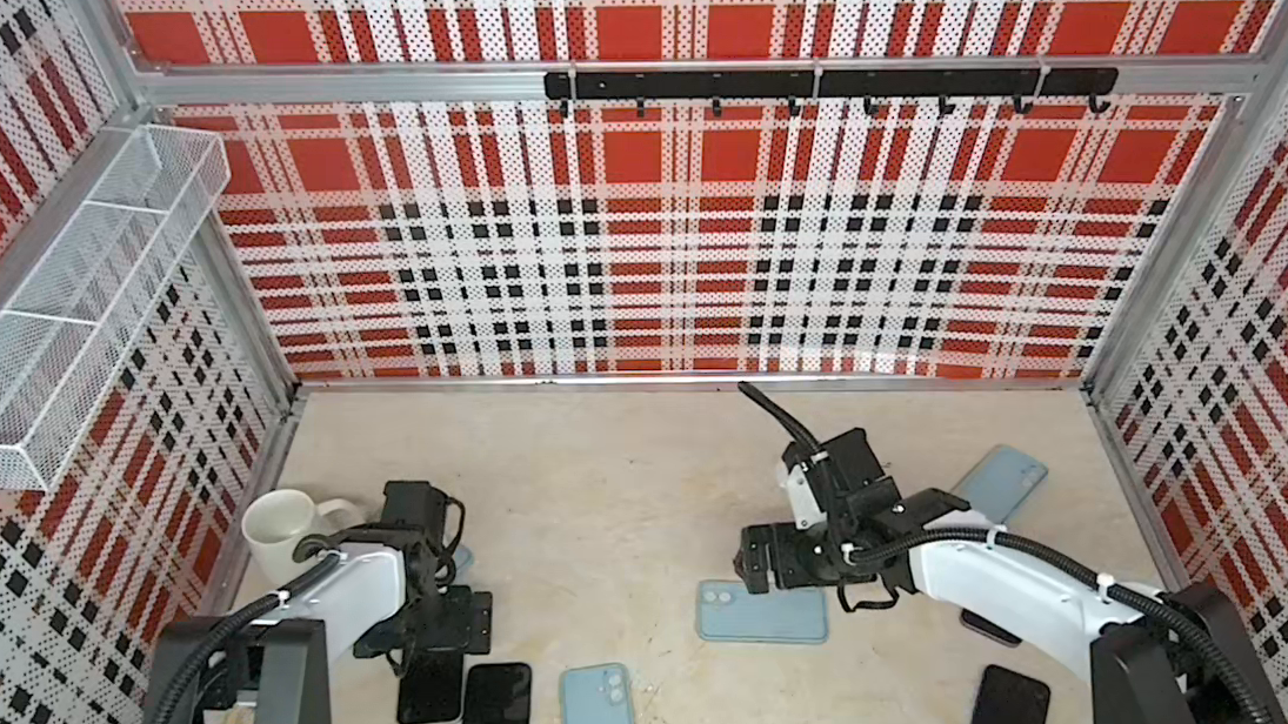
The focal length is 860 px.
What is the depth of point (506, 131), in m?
0.976
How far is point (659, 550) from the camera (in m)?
1.073
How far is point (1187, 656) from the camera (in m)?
0.538
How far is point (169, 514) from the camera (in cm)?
100.5
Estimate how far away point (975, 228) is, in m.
1.093
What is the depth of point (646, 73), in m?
0.893
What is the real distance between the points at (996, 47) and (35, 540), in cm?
106.2
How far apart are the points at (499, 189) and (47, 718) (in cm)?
72.2
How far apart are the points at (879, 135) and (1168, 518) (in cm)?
62.6
